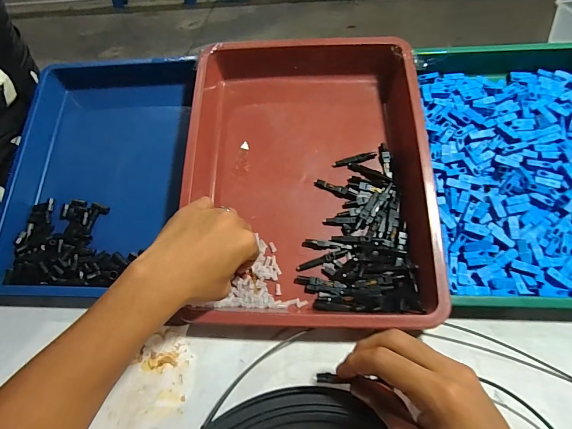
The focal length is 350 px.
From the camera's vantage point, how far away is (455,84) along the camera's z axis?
465 mm

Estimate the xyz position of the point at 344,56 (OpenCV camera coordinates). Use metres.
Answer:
(0.076, -0.209, 0.466)

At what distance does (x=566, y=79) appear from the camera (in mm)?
459

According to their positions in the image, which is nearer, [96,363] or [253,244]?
[96,363]

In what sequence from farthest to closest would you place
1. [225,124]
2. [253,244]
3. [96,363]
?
[225,124]
[253,244]
[96,363]

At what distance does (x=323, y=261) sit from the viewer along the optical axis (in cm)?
39.0

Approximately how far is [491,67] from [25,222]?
624mm

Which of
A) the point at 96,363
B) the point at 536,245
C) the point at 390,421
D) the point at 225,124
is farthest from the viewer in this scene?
the point at 225,124

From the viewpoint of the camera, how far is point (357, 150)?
443 mm

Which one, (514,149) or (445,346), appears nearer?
(445,346)

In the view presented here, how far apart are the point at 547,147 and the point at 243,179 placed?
0.36 metres

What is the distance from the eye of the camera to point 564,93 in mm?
450

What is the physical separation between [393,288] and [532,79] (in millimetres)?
333

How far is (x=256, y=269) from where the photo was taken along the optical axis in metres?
0.39

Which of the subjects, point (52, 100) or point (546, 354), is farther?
point (52, 100)

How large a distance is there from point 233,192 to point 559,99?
16.23 inches

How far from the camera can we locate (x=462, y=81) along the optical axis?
468 millimetres

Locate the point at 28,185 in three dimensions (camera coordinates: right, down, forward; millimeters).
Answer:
(-328, -38, 419)

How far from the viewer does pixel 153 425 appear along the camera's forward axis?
11.74 inches

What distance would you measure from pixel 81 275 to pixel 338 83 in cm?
40.5

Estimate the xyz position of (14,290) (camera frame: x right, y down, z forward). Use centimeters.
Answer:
(-31.1, 8.7, 37.6)

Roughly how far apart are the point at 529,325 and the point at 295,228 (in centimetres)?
25.3

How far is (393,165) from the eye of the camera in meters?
0.43
